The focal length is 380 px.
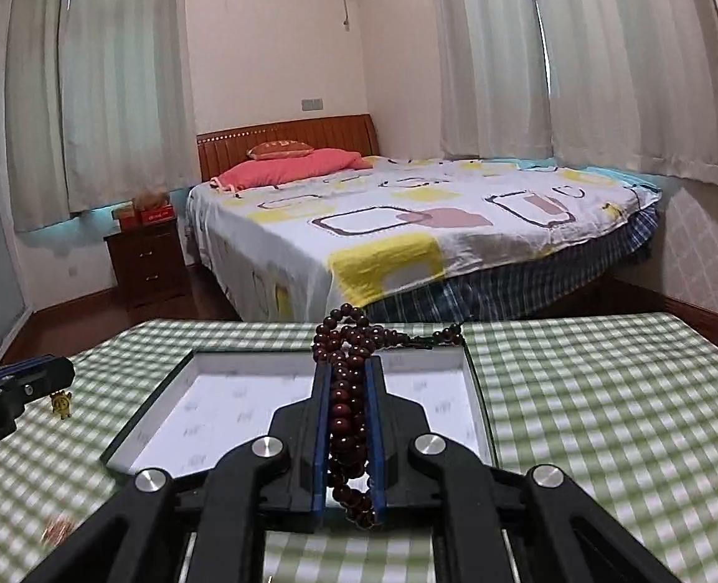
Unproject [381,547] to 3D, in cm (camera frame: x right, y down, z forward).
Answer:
(1.7, 18.0, 22.5)

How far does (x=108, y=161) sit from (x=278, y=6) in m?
1.711

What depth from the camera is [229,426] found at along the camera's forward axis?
36.2 centimetres

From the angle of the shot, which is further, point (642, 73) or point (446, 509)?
point (642, 73)

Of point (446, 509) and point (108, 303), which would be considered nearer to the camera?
point (446, 509)

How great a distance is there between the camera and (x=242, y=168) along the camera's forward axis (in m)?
2.188

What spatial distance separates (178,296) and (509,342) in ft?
6.989

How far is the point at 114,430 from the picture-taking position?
35.1 cm

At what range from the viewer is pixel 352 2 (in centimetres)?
251.7

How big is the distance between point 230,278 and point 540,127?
1.572 meters

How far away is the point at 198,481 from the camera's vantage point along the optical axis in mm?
71

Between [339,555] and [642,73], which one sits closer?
[339,555]

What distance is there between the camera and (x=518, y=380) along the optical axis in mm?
390

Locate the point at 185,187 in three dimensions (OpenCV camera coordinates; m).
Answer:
(-1.132, -0.675, 2.254)

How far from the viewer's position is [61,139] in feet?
5.596

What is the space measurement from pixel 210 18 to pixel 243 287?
222.1cm

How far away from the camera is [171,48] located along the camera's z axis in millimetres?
1920
